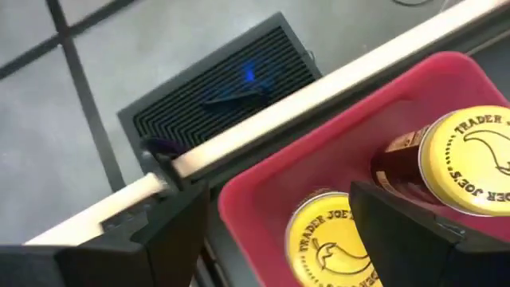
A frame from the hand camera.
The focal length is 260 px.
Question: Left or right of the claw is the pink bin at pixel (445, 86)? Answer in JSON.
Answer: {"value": "right"}

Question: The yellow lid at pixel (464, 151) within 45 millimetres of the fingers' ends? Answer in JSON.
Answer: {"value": false}

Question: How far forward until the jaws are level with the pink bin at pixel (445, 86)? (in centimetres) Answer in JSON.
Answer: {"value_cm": 8.9}

